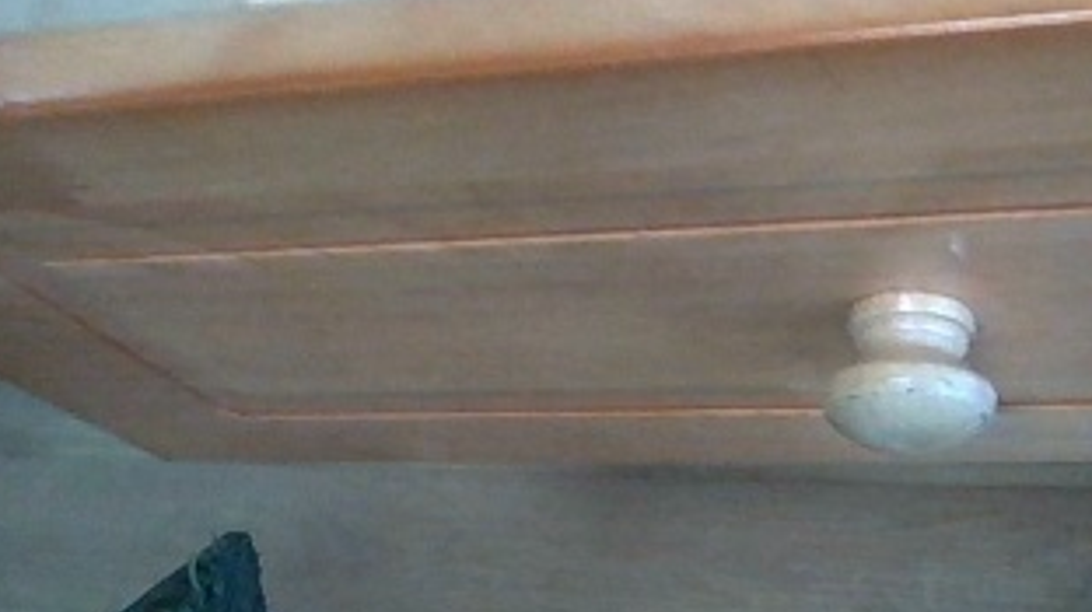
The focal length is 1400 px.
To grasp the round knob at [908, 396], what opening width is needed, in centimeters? About 2 cm
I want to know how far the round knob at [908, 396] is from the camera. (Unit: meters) About 0.19 m
